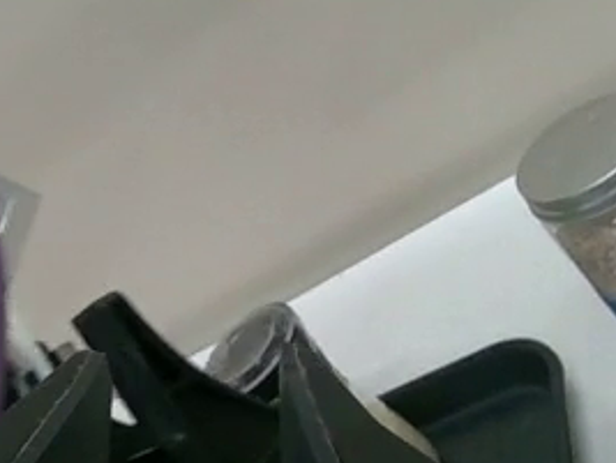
Input: Looking at this photo, is the point at (56, 390) farther from the camera than the point at (104, 215)?
Output: nope
Input: Measure how far the point at (241, 167) and the point at (104, 215) are from each other.
Output: The straight-line distance between the point at (241, 167) and the point at (104, 215) is 136 mm.
Input: Is it the case that the point at (522, 431) is closer to the camera than the point at (241, 167)?
Output: yep
